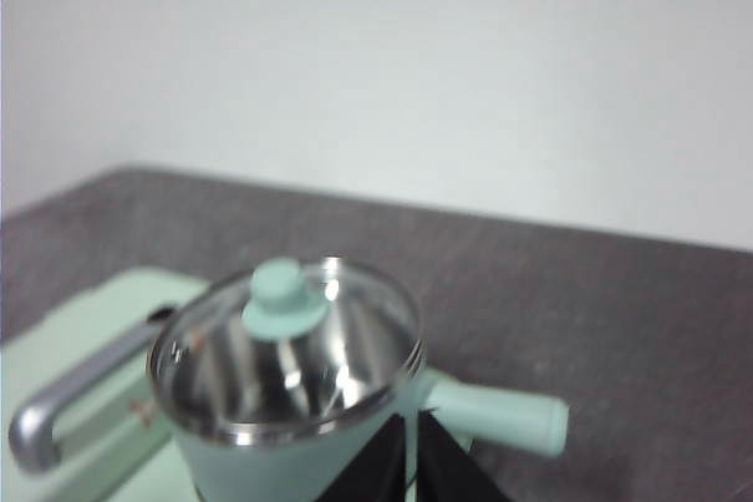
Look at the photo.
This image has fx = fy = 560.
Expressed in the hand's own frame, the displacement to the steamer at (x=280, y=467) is 2.5 inches left, 4.3 inches down and 5.0 inches forward.
